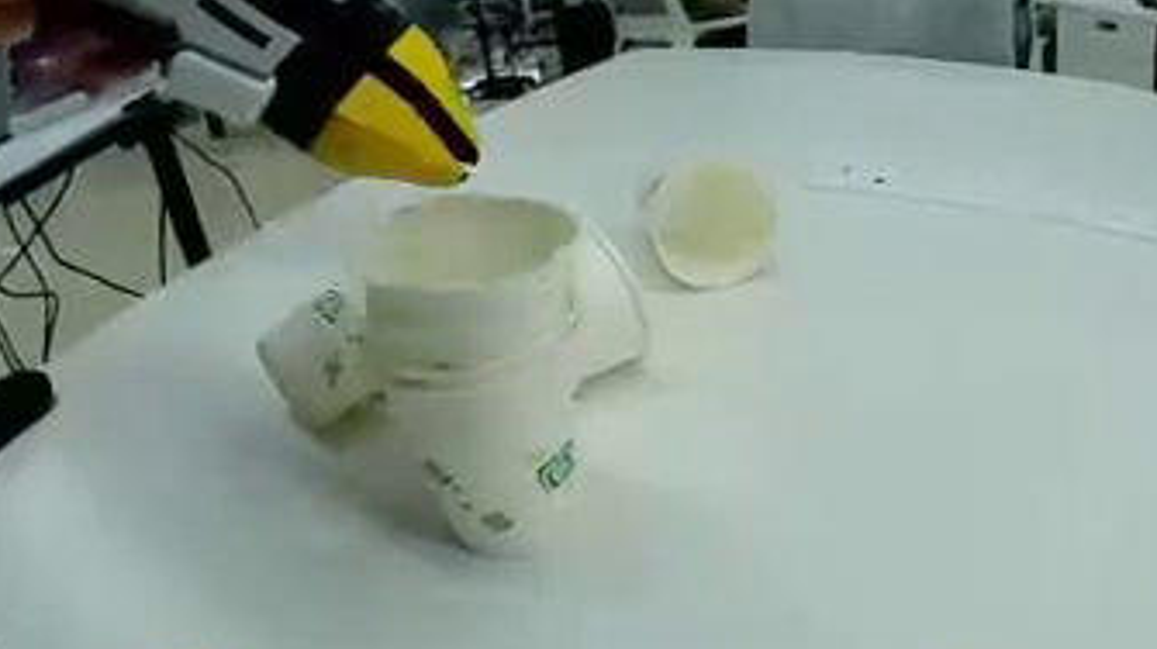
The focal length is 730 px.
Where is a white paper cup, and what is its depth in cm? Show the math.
Location: (713, 212)
Opposite edges: (647, 226), (775, 226)
Apparent size = 775 − 647 = 128 px
True size ≈ 7.5 cm
Distance = focal length × true size ÷ apparent size = 730 × 7.5 ÷ 128 = 42.8 cm
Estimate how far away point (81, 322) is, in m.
2.550
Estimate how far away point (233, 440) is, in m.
0.359
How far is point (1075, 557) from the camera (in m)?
0.202
